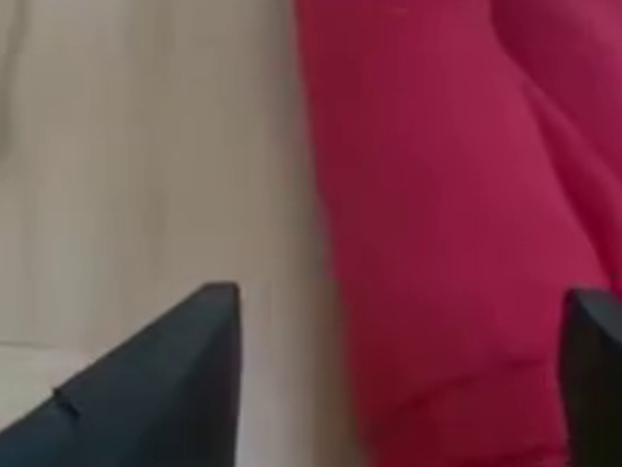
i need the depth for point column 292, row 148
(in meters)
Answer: 0.16m
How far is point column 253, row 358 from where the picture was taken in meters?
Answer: 0.14m
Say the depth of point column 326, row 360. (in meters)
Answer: 0.15m
